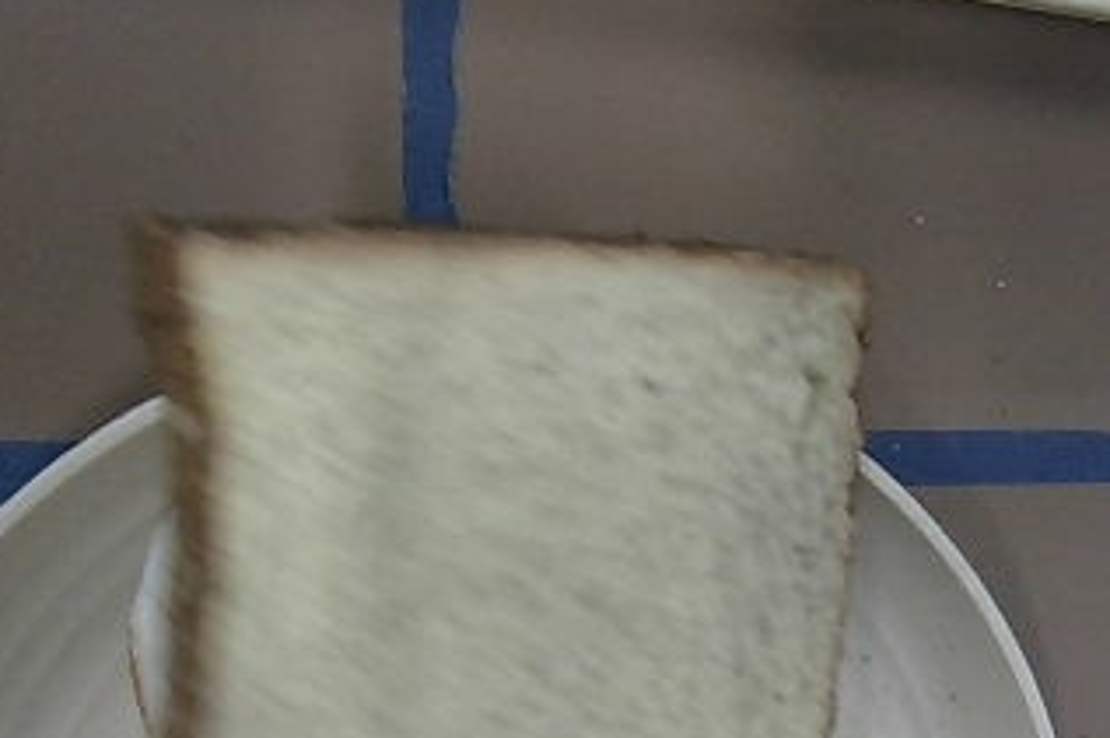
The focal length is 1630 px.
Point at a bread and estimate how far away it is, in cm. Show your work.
Pixel: (509, 515)
Edges: (163, 725), (832, 719)
Apparent size = sqrt((832 - 163)^2 + (725 - 719)^2) = 669 px
Actual size ≈ 9.2 cm
Distance from the camera = focal length * actual size / apparent size = 1630 * 9.2 / 669 = 22.4 cm
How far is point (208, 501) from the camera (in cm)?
20.7
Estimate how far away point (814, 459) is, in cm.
22.5
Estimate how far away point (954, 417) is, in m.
0.289
